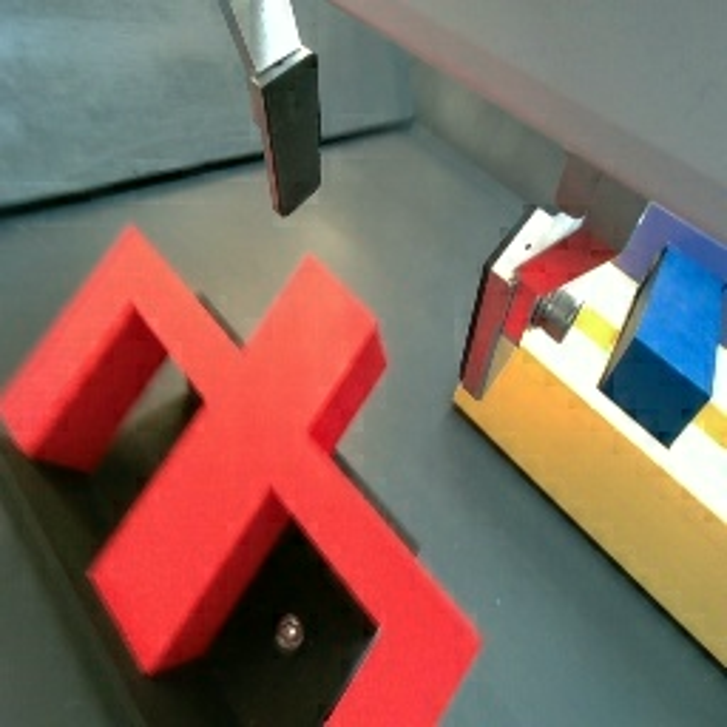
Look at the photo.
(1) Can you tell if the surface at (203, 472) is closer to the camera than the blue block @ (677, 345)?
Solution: Yes.
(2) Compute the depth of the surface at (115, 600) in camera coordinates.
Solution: Estimated at 12.9 cm.
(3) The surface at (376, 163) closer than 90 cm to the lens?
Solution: Yes.
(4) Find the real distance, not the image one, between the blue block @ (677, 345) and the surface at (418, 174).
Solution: I get 29.9 cm.
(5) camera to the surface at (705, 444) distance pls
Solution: Around 22.6 cm.
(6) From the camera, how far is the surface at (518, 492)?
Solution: The depth is 24.5 cm.
